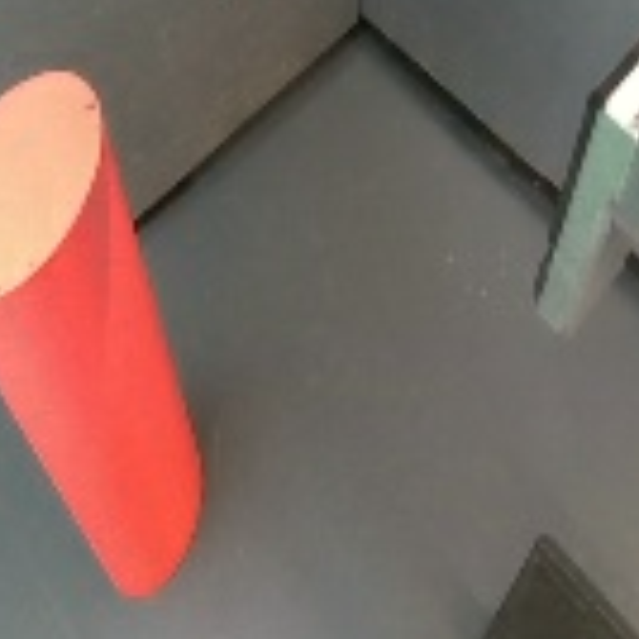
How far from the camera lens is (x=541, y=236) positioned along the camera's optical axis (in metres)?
0.35

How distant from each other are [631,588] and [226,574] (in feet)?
0.50

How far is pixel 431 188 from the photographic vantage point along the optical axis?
0.36 meters

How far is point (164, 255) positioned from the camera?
35.1 centimetres

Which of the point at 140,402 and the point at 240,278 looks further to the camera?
the point at 240,278

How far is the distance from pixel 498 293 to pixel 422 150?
72 millimetres

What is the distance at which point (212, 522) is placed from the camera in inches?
11.74

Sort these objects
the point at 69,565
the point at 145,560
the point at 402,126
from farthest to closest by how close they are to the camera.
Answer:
the point at 402,126 → the point at 69,565 → the point at 145,560

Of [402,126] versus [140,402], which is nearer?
[140,402]

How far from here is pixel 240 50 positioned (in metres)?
0.37

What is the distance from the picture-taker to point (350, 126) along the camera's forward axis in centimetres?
38.0

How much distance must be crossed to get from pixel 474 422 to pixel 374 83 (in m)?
0.15

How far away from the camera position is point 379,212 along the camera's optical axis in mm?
357

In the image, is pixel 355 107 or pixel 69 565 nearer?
pixel 69 565

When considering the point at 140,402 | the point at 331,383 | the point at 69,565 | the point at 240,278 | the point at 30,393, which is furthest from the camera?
the point at 240,278

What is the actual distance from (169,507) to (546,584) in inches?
5.10

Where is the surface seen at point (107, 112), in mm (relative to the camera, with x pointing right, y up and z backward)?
(-97, 71, -339)

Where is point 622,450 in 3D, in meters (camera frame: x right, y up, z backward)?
(0.123, -0.040, -0.303)

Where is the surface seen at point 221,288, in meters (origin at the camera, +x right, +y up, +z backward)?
(-0.044, 0.011, -0.343)

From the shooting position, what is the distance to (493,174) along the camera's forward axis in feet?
1.19

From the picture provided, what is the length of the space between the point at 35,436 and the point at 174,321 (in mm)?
132

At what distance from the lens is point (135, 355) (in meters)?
0.21

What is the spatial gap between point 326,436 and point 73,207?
0.16 meters
